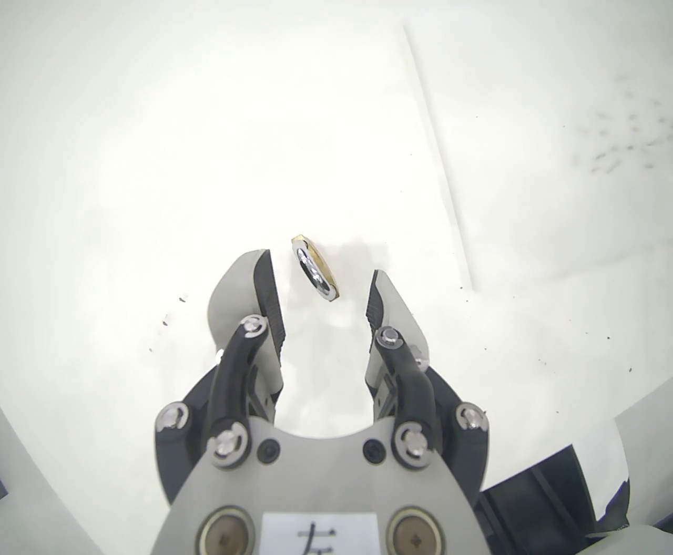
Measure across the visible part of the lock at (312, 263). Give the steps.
Real span: about 4.6 cm
Edge pixels: (295, 237), (335, 298)
Span in the image = sqrt((335 - 295)^2 + (298 - 237)^2) = 73 px
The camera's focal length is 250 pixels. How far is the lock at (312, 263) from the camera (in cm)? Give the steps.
Distance = focal length * real span / span in the image = 250 * 4.6 / 73 = 15.8 cm
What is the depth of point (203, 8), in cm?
16.4
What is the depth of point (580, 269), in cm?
17.7
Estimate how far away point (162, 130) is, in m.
0.174
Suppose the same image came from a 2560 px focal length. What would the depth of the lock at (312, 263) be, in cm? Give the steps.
Distance = focal length * real span / span in the image = 2560 * 4.6 / 73 = 161.3 cm
